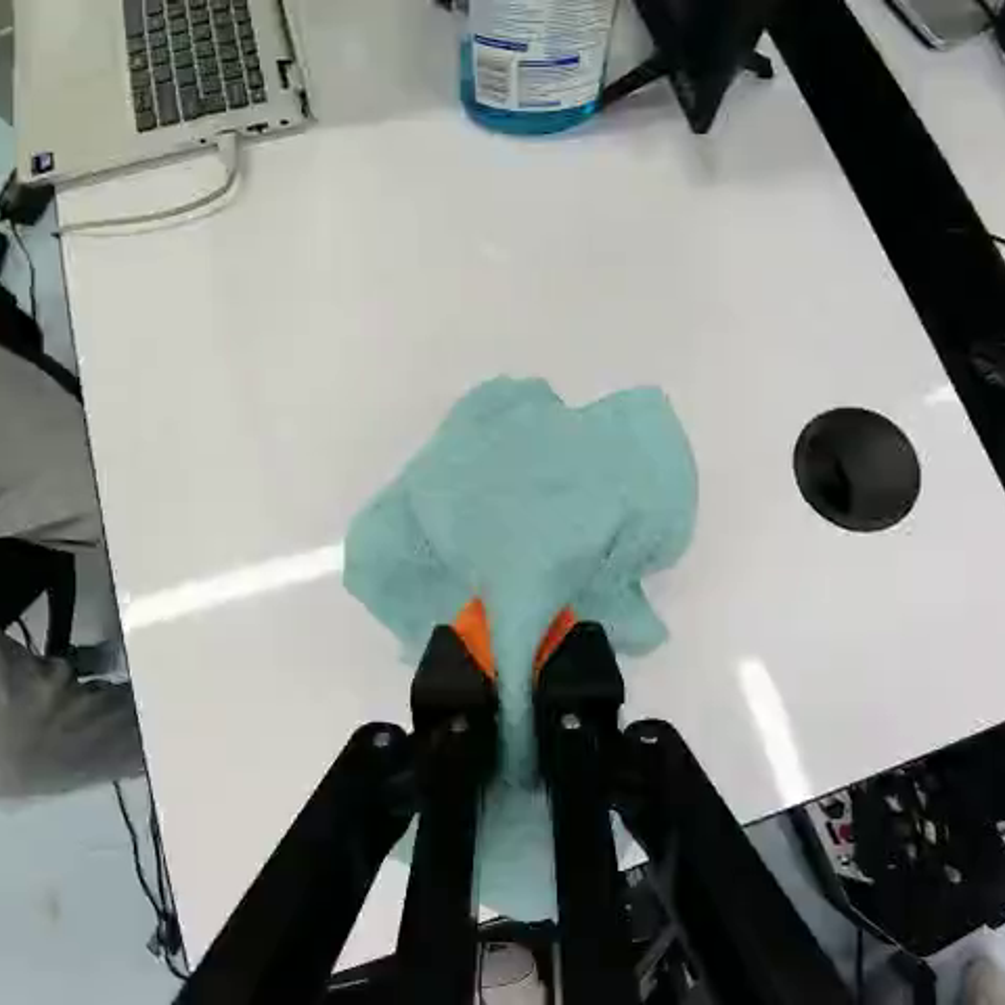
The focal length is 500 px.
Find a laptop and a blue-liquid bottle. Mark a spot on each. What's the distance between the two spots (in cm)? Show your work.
Laptop: at (124, 82), depth ≈ 37.6 cm
Blue-liquid bottle: at (532, 53), depth ≈ 32.8 cm
Difference in the image plane ≈ 31.7 cm
Depth difference = 37.6 - 32.8 = 4.8 cm
Total distance = √(difference in the image plane² + depth difference²) = √(31.7² + 4.8²) = 32.1 cm
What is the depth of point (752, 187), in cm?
38.2
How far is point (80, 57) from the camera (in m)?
0.378
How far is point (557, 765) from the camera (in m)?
0.114
